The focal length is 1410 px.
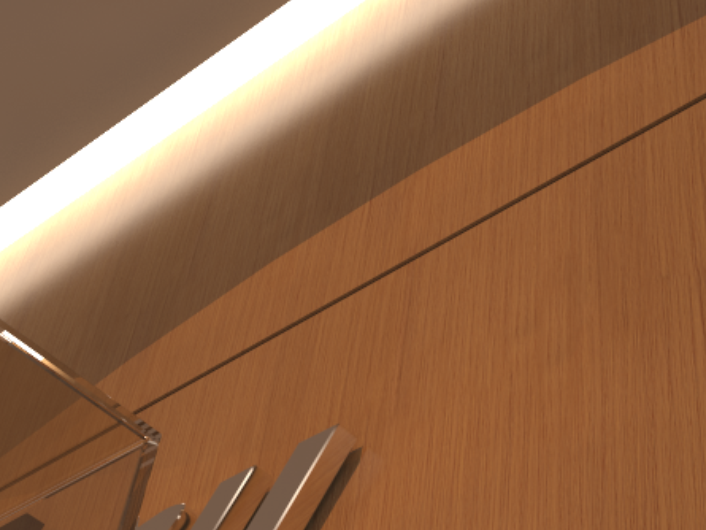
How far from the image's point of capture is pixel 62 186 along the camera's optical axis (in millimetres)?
2796

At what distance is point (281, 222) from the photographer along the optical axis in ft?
6.83

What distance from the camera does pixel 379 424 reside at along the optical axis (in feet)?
5.16

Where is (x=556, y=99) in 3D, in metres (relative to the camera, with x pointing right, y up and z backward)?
(0.25, 0.21, -1.74)

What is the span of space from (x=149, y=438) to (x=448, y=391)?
52 centimetres

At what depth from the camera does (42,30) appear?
8.12 ft

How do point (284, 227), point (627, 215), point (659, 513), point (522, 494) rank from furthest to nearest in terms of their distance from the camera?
1. point (284, 227)
2. point (627, 215)
3. point (522, 494)
4. point (659, 513)

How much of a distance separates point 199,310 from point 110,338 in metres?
0.24

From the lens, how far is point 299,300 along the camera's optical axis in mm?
1891

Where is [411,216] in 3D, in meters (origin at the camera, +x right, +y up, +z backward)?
(0.08, 0.06, -1.82)

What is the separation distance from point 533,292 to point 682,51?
1.13 ft

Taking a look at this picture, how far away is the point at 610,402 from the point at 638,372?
0.04m

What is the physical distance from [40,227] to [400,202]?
1213mm

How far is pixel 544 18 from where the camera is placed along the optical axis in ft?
6.21

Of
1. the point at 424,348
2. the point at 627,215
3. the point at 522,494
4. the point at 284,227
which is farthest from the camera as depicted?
the point at 284,227

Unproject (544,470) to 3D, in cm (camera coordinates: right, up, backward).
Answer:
(18, -19, -133)

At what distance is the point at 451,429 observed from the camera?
147cm

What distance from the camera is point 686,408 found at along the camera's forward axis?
1.24m

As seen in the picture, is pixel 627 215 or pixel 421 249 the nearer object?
pixel 627 215

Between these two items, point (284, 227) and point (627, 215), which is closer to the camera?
point (627, 215)

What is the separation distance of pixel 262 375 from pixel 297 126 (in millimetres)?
563

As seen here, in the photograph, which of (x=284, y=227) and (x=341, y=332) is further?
(x=284, y=227)

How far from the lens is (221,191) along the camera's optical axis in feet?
7.60
